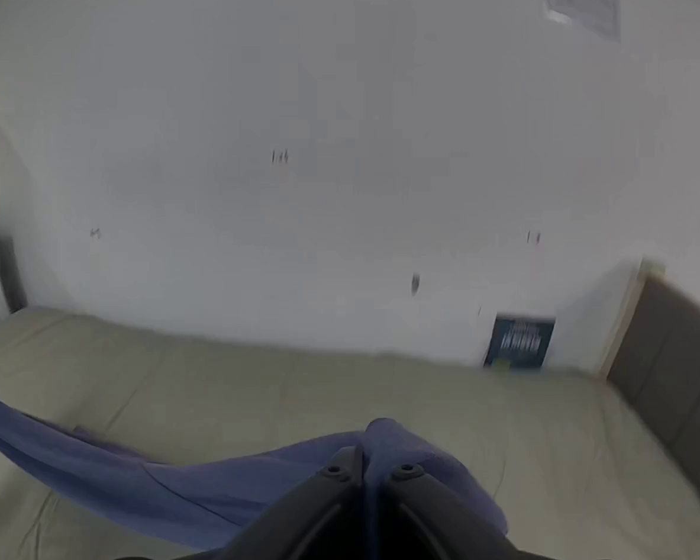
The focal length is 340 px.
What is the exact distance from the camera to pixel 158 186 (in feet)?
2.326

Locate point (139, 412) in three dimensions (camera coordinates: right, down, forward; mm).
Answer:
(-394, 234, 513)

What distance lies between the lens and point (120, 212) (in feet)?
2.462

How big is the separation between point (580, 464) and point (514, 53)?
2.510ft

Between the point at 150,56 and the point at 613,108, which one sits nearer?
the point at 613,108

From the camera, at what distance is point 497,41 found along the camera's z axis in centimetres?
51.3

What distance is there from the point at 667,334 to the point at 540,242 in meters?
0.367

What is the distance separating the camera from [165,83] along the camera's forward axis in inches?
24.94

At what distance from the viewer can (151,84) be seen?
640 millimetres

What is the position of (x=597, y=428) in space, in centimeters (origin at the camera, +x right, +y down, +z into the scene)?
(46.6, 27.4, 47.6)

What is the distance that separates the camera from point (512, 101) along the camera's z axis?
54.5 cm

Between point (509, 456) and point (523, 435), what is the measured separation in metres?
0.060

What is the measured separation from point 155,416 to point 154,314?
1.221ft

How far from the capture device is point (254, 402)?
0.574 m

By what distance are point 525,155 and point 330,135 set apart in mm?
380

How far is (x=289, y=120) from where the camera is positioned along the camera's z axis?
2.041ft

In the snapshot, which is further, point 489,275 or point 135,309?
point 135,309

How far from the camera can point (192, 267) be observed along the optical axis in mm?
754

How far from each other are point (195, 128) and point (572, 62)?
2.633 feet

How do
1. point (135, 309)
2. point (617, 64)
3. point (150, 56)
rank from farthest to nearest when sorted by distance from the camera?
point (135, 309)
point (150, 56)
point (617, 64)

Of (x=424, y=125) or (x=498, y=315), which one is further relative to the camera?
(x=498, y=315)

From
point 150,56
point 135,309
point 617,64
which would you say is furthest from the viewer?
point 135,309

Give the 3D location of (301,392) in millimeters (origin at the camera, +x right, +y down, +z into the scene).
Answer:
(-94, 211, 607)
